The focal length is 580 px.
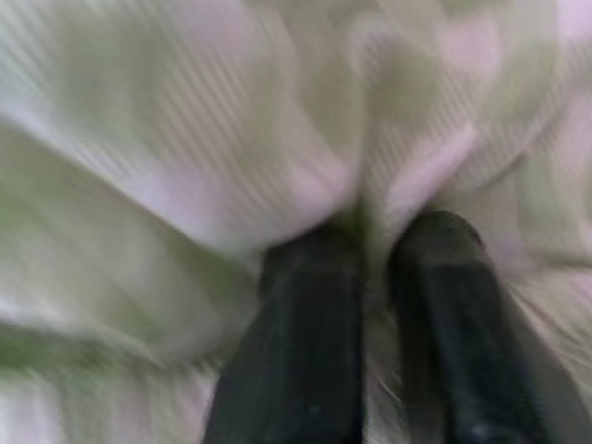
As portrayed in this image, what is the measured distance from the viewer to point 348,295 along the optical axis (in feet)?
0.222

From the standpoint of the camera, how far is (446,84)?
0.085m

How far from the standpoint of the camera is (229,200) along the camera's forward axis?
0.232ft

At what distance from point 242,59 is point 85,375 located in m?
0.048

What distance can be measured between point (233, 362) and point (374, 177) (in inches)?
1.23

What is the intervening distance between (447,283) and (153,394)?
4.4 centimetres

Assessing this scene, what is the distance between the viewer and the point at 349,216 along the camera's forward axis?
0.080 meters

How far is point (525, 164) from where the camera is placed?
3.70 inches

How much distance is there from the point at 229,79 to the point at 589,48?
2.37 inches

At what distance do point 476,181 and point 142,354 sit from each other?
0.181 feet

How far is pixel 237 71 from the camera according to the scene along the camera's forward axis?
0.065 m

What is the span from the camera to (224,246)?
0.250 feet

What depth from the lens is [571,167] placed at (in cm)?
9.5

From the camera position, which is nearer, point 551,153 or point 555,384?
point 555,384

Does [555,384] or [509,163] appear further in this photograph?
[509,163]

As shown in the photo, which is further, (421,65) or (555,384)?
(421,65)

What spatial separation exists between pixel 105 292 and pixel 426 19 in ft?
0.197

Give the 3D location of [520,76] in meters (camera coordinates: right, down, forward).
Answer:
(0.035, -0.022, 0.087)

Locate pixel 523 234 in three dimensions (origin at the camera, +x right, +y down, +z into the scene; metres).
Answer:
(0.037, 0.002, 0.093)

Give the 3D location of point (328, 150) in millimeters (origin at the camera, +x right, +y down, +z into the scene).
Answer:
(4, -9, 75)

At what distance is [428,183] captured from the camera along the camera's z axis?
8.1 centimetres
